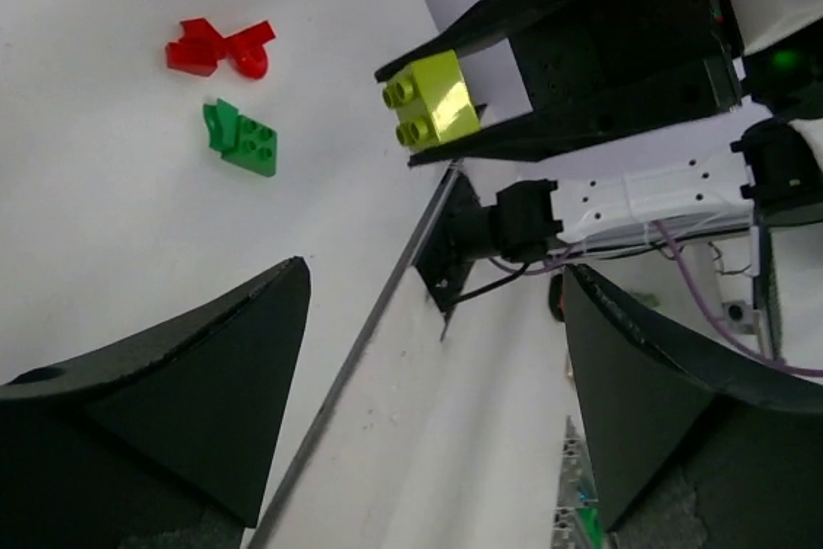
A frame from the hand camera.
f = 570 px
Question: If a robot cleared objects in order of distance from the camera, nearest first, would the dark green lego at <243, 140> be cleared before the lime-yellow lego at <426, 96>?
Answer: no

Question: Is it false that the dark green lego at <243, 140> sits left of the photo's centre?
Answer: no

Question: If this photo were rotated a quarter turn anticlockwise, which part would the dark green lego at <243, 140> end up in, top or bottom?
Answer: bottom

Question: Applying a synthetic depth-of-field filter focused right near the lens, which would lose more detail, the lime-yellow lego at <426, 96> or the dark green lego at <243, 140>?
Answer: the dark green lego

